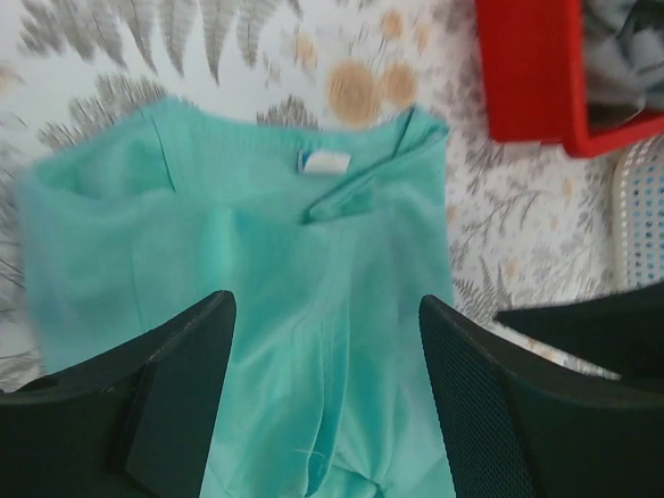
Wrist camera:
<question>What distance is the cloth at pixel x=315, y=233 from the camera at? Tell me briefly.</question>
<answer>About 24.8 centimeters.</answer>
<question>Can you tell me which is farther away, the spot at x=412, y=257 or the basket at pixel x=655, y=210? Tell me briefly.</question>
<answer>The basket at pixel x=655, y=210 is the more distant one.</answer>
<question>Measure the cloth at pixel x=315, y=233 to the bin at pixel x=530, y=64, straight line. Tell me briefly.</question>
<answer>It comes to 19.5 centimeters.</answer>
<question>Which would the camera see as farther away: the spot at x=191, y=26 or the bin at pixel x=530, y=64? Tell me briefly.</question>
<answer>The bin at pixel x=530, y=64, it's more distant.</answer>
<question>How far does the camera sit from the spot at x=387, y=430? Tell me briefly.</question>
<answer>Close to 27.0 centimeters.</answer>
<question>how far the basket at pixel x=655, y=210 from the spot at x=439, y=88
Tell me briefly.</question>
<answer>My estimate is 28.6 centimeters.</answer>
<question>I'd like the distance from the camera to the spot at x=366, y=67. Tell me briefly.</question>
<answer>It's 28.0 centimeters away.</answer>
